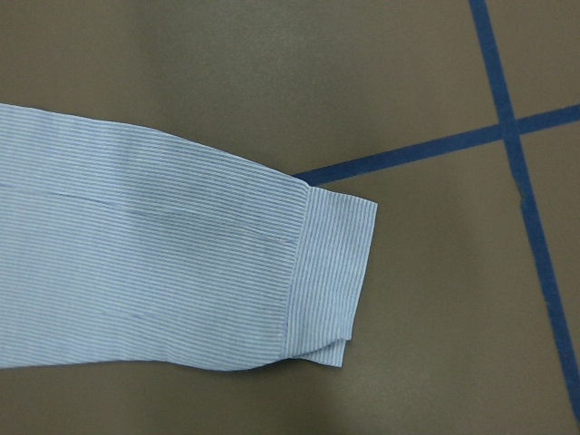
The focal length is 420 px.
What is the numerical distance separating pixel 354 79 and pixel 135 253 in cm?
17.4

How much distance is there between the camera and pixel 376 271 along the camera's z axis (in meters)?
0.26

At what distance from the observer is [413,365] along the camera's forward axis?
25.8 centimetres

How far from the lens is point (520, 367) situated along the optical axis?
0.26 metres

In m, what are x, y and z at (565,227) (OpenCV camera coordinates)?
(0.167, 0.007, 0.256)

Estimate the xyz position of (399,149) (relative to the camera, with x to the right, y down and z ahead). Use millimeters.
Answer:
(67, -42, 259)

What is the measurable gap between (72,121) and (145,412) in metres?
0.19

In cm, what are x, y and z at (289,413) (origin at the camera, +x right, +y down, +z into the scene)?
(-0.1, 12.3, 26.1)

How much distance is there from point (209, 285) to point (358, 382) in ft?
0.36

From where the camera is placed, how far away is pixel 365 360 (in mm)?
259

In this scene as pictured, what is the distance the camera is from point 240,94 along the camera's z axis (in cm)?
26.3

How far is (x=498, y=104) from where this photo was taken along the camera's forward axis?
0.26 m

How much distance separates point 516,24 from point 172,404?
31.9 cm

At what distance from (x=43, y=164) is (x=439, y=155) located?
0.25 m

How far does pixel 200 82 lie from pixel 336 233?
0.13 metres

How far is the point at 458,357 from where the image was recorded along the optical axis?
0.844 ft

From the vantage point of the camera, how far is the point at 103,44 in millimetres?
266

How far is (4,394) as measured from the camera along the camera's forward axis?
0.27 metres
